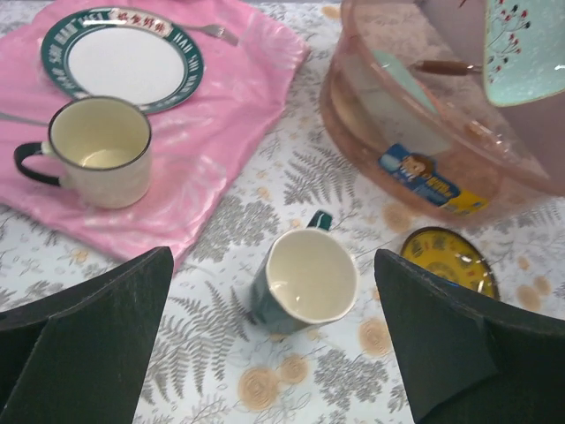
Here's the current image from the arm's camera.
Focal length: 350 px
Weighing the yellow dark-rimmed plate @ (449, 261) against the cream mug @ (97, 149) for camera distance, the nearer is the cream mug.
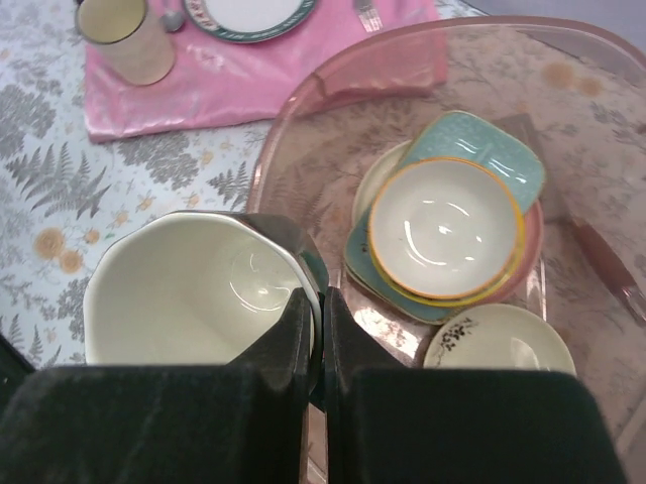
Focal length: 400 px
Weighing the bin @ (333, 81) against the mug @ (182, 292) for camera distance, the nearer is the mug.
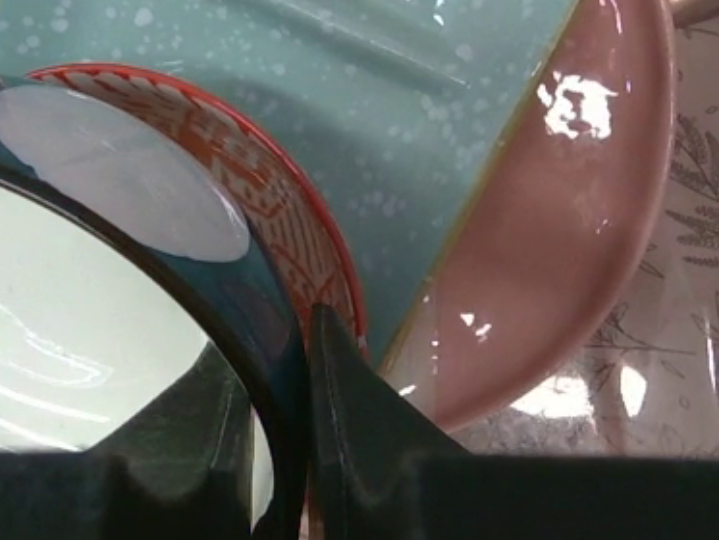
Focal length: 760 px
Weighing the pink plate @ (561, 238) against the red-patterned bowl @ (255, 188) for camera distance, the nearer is the red-patterned bowl.
